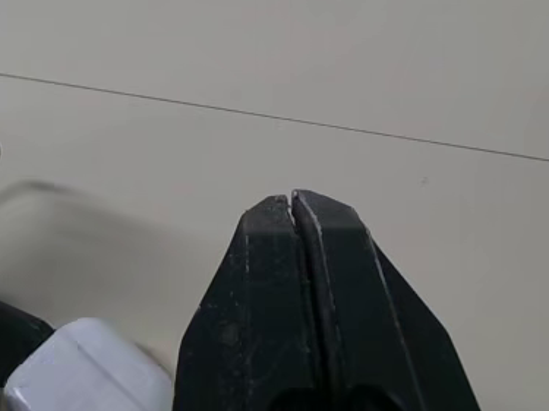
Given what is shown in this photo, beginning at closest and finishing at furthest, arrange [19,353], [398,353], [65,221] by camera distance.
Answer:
[398,353] < [19,353] < [65,221]

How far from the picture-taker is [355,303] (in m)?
0.07

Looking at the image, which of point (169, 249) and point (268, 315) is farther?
point (169, 249)

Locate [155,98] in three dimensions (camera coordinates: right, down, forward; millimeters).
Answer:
(-73, -66, 341)

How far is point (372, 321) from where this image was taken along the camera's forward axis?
67 mm

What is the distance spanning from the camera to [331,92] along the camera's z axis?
12.15 inches

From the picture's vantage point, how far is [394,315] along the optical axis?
68 millimetres

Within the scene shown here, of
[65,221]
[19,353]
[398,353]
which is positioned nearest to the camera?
[398,353]

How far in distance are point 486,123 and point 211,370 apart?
236mm

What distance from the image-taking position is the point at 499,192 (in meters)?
0.23

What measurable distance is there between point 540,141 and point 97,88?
0.863 feet

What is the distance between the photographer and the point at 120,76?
0.37m

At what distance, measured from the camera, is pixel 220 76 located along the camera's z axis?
0.34 metres

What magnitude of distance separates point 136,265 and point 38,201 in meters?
0.08

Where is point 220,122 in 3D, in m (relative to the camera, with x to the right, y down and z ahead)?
(-0.030, -0.046, 0.309)

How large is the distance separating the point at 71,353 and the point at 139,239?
0.08 metres

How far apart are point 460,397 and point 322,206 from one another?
32 mm

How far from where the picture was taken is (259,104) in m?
0.31

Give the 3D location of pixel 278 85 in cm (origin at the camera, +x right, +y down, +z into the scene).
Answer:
(0.2, -7.0, 32.5)

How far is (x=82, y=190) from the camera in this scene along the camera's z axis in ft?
0.95

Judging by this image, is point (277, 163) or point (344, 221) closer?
point (344, 221)

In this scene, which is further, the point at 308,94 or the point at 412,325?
the point at 308,94

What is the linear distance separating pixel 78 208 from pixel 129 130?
0.202ft
